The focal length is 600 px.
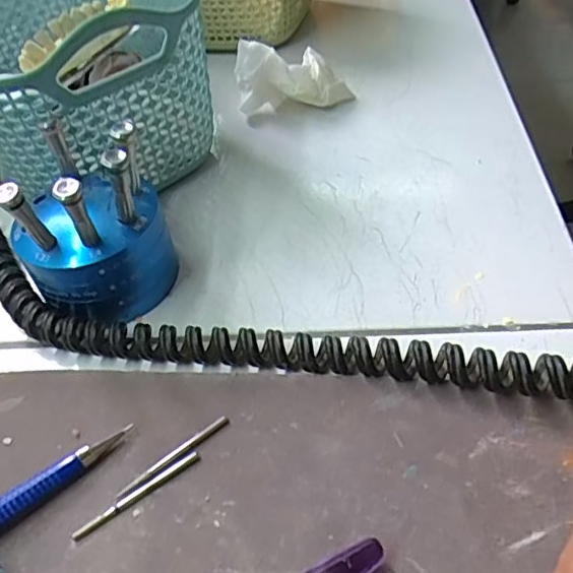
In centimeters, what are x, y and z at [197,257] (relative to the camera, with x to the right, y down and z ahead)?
(-4.0, -1.3, 26.9)

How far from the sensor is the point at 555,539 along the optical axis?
0.555 feet

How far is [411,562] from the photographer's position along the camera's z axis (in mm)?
169

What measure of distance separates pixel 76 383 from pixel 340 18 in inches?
13.51

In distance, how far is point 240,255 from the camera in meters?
0.269

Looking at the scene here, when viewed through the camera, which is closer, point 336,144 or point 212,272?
point 212,272

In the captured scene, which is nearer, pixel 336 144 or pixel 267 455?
pixel 267 455

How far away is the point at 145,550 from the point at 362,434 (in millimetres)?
76

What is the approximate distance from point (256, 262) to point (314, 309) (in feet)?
0.127

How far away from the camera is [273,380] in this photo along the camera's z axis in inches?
8.40

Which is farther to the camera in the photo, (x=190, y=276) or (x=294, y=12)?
(x=294, y=12)

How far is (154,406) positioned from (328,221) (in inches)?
4.64

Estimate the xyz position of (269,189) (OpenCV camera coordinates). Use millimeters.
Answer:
(-8, -49, 301)

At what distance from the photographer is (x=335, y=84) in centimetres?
33.8

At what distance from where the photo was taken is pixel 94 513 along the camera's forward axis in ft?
0.616

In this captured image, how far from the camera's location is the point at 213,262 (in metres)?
0.267

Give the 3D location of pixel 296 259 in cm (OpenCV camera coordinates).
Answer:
(0.4, -1.2, 26.2)

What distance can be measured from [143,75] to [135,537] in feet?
0.595

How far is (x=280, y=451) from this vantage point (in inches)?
7.75

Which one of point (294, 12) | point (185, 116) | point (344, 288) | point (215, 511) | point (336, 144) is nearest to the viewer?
point (215, 511)

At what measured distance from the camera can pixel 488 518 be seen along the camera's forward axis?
0.575ft

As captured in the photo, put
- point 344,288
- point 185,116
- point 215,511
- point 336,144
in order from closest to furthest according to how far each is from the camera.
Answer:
point 215,511, point 344,288, point 185,116, point 336,144

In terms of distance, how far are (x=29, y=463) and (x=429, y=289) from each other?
16.3cm
